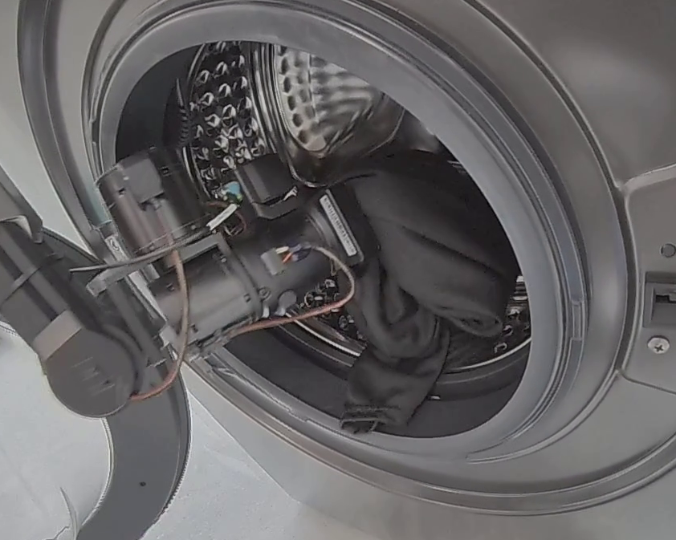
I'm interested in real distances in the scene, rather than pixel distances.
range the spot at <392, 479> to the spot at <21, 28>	43.5 centimetres.
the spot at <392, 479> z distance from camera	33.9 centimetres.
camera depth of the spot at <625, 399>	15.8 centimetres.
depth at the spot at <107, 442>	35.9 centimetres.
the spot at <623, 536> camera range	21.0 centimetres.
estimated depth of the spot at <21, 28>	20.1 centimetres.
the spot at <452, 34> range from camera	11.9 centimetres.
